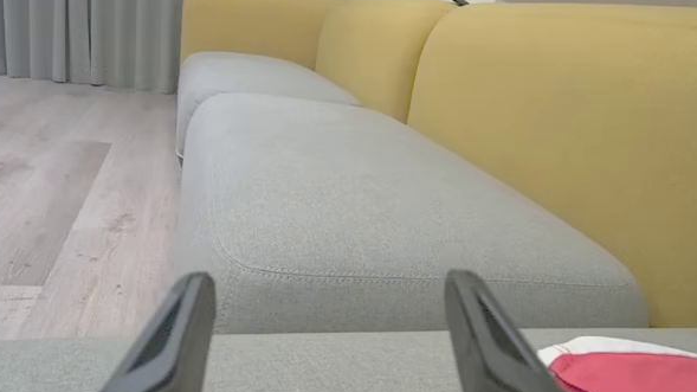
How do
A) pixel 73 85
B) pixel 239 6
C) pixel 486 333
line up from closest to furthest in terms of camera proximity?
pixel 486 333 < pixel 239 6 < pixel 73 85

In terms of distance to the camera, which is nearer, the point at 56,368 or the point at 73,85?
the point at 56,368

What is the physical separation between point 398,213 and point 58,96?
2652mm

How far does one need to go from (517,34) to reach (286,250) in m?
0.809

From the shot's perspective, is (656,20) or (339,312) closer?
(339,312)

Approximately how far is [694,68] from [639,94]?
0.083 meters

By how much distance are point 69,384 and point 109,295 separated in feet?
2.874

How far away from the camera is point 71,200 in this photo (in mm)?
1550

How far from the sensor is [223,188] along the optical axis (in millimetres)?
779

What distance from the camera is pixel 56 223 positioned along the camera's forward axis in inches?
54.86

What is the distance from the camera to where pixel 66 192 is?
1.615 metres

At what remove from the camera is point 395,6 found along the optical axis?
74.94 inches

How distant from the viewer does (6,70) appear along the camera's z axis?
3.179m

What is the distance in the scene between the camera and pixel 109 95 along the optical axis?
3.050 metres

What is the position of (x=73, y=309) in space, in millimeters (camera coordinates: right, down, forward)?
(-510, 211, 1040)

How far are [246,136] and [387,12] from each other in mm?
1053

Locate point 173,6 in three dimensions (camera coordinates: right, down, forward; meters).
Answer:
(-0.995, -1.072, 3.336)

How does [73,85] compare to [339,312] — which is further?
[73,85]

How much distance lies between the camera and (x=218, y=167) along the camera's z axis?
0.888 m

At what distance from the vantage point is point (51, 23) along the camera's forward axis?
3.177 m

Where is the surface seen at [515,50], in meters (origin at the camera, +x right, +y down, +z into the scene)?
(0.329, -0.286, 1.183)

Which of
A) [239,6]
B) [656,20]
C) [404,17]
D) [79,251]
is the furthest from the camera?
[239,6]

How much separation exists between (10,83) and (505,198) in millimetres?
2985
